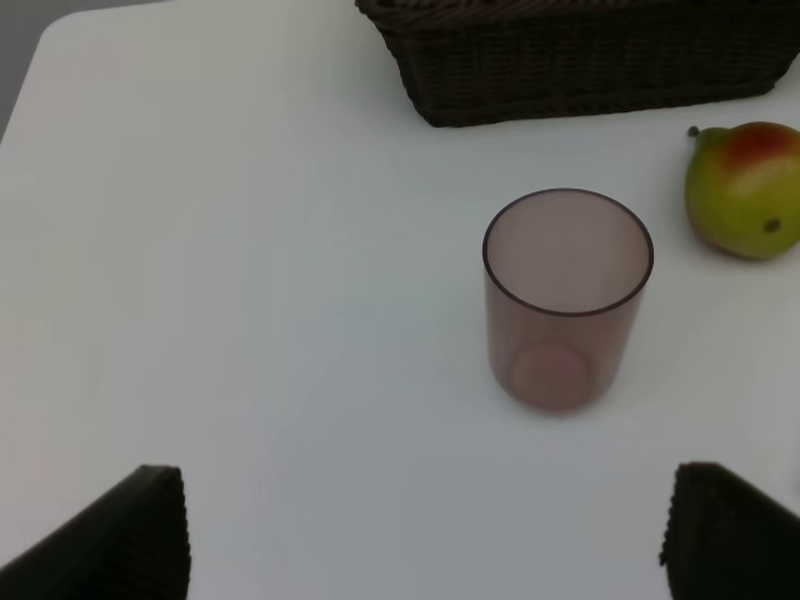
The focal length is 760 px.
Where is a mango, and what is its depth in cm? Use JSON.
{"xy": [746, 189], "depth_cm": 35.5}
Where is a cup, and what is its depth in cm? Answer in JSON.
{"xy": [569, 298], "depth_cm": 34.0}
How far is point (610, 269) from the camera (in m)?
0.318
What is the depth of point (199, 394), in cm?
38.0
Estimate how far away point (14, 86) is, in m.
0.601
